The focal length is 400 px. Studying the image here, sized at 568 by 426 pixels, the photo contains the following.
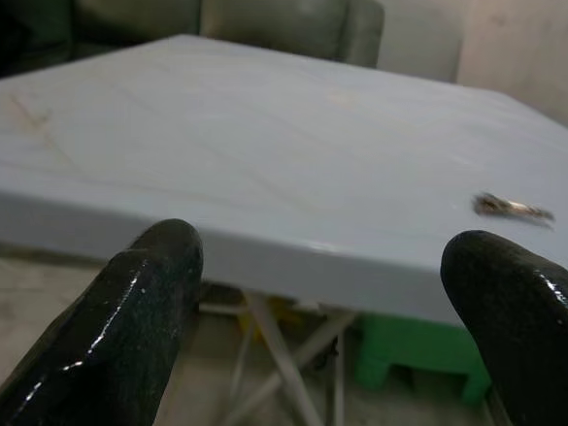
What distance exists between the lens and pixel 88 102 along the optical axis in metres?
0.403

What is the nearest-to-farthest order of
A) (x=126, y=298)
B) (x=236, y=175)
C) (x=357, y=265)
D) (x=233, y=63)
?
(x=126, y=298), (x=357, y=265), (x=236, y=175), (x=233, y=63)

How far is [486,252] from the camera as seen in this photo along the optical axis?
0.084m

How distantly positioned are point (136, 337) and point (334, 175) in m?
0.283

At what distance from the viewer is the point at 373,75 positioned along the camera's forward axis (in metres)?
0.806

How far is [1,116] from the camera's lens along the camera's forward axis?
0.335 metres

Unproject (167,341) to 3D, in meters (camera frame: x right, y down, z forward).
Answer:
(-0.023, 0.026, 0.079)

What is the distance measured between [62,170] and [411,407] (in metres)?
0.940

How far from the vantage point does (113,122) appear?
0.362m

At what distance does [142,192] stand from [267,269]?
3.92 inches

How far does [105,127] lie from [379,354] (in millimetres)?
784

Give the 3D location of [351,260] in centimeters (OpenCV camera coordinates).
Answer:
(3.9, 2.7, 22.8)

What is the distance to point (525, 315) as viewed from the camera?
7.1cm

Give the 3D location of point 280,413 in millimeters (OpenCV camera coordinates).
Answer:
(-8, 449, 882)

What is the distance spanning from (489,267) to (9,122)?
0.374m

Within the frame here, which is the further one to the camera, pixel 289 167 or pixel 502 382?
pixel 289 167

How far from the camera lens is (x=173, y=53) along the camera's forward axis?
69.7cm

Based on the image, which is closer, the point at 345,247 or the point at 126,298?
the point at 126,298

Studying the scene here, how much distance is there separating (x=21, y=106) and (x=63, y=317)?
377mm

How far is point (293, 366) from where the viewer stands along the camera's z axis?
0.574 meters

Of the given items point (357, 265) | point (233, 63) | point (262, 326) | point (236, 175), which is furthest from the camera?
point (233, 63)

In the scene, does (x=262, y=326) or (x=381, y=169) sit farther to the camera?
(x=262, y=326)

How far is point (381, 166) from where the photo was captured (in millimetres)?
370
